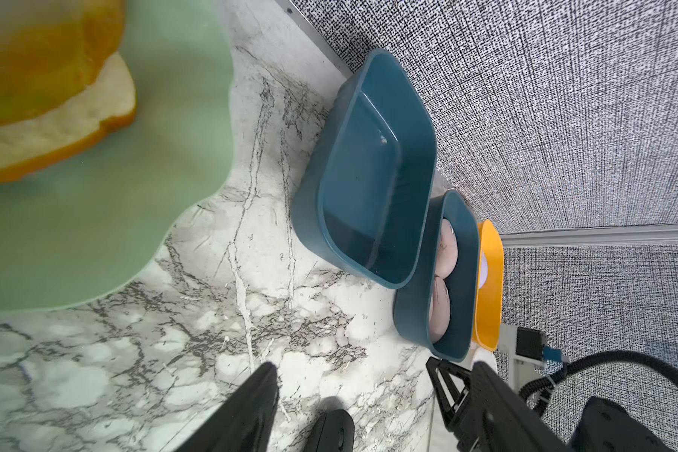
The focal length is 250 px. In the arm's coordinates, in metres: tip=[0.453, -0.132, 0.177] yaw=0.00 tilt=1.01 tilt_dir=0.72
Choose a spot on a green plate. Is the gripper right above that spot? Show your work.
Green plate: at (89, 215)
Going straight down, the gripper lands at: (210, 317)
Gap right in the picture ≈ -0.071 m
Gap up in the picture ≈ 0.063 m
Picture right, in the arm's axes = (cos(yaw), sin(yaw)) = (cos(0.00), sin(0.00)) = (1.000, 0.000)
Picture up, in the arm's axes = (-sin(yaw), cos(yaw)) = (0.000, 1.000)
Move = gap right · picture right + gap up · picture up = -0.071 · (1.000, 0.000) + 0.063 · (0.000, 1.000) = (-0.071, 0.063) m
Target = tip + move = (0.453, -0.132) + (-0.071, 0.063) = (0.382, -0.069) m
Length of the move = √((-0.071)² + 0.063²) = 0.095 m
Lined up (within 0.02 m)? 0.095 ≥ 0.02, so no
